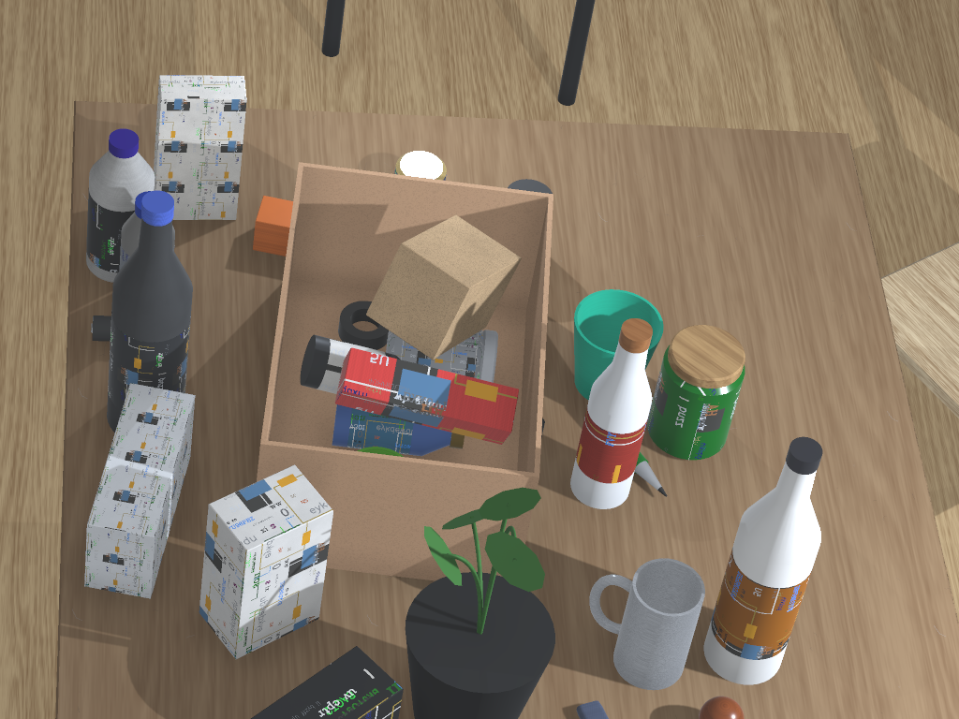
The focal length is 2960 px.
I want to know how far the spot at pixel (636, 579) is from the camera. 2.76 m
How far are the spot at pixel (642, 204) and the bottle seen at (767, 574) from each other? 0.67 m
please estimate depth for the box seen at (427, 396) 2.86 m
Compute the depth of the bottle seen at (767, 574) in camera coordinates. 2.71 m
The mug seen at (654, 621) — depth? 2.73 m
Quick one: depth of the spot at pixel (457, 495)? 2.77 m
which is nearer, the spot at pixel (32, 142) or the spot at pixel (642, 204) the spot at pixel (642, 204)
